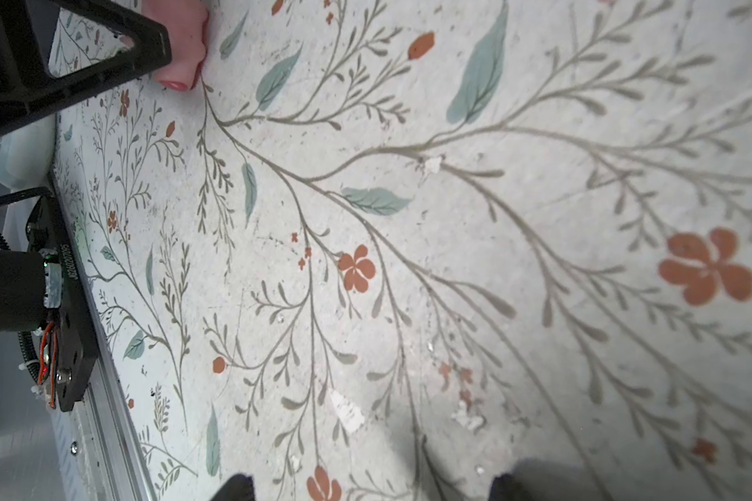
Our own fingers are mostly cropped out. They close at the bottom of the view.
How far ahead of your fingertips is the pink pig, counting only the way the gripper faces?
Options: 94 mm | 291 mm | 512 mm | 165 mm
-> 165 mm
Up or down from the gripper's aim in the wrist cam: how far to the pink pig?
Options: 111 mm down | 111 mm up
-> 111 mm up
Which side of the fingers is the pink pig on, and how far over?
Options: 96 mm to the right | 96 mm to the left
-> 96 mm to the left
